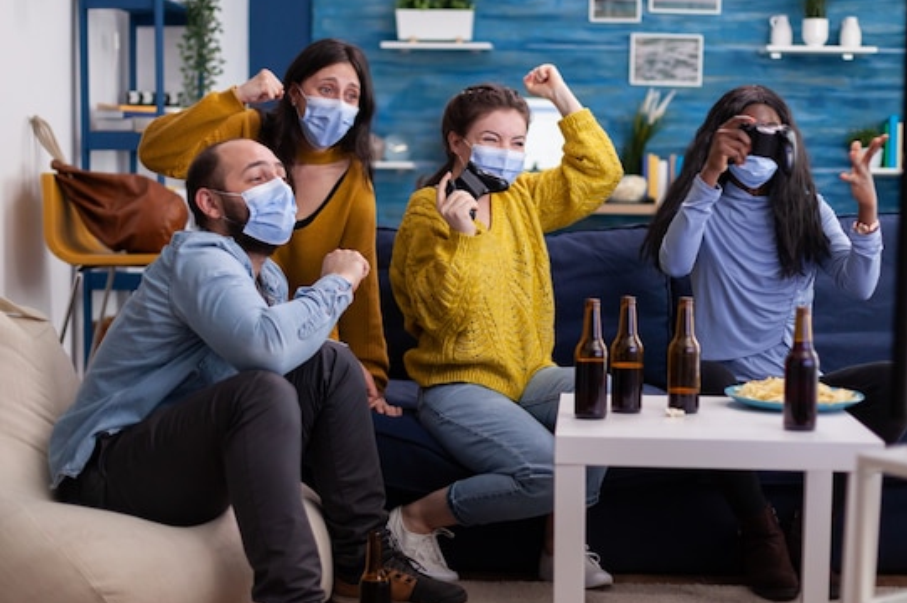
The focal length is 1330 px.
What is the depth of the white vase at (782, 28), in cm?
636.7
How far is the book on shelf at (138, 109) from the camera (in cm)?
484.8
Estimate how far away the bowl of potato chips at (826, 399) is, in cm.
246.5
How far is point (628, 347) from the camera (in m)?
2.455
